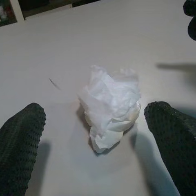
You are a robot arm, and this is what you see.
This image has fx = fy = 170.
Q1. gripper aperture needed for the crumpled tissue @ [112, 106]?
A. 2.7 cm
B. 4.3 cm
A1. B

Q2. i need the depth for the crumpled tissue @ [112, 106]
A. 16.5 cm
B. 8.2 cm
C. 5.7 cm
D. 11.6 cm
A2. D

